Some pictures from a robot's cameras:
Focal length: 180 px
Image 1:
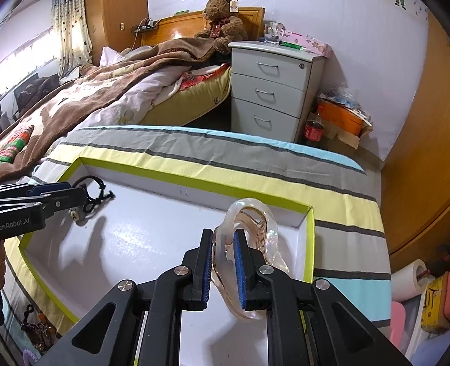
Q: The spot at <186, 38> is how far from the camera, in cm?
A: 80.0 cm
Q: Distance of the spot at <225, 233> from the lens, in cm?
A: 12.1 cm
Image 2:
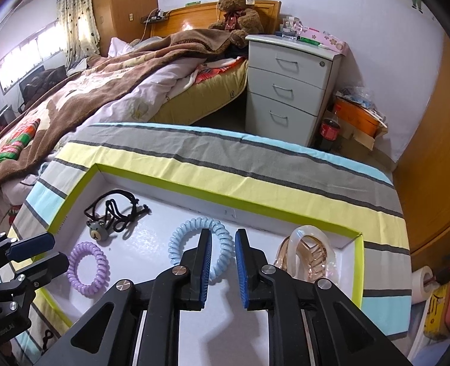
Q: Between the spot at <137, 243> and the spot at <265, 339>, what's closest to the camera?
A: the spot at <265, 339>
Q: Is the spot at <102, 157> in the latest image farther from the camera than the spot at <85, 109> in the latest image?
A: no
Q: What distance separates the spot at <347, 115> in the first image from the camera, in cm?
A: 78.1 cm
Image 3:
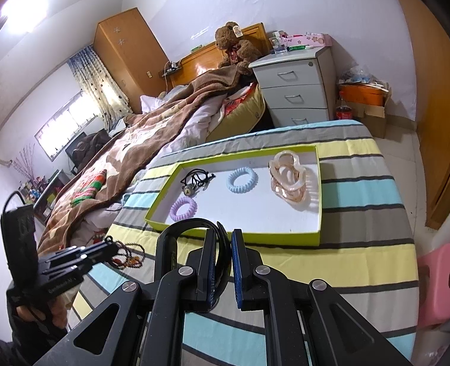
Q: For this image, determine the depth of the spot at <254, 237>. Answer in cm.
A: 20.3 cm
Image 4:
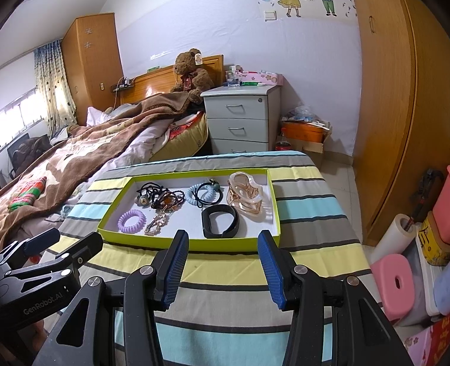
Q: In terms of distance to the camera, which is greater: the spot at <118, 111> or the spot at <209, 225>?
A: the spot at <118, 111>
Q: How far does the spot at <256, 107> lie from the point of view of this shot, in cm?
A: 92.9 cm
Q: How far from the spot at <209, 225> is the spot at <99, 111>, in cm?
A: 210.5 cm
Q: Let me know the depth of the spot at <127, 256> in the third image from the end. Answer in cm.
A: 13.7 cm
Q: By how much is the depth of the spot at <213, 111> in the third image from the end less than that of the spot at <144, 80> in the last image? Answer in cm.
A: 80.8 cm
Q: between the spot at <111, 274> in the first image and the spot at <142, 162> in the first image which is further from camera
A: the spot at <142, 162> in the first image
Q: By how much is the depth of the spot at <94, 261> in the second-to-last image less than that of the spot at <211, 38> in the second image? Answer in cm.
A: 60.3 cm
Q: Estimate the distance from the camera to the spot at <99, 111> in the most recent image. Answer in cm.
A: 158.5 cm
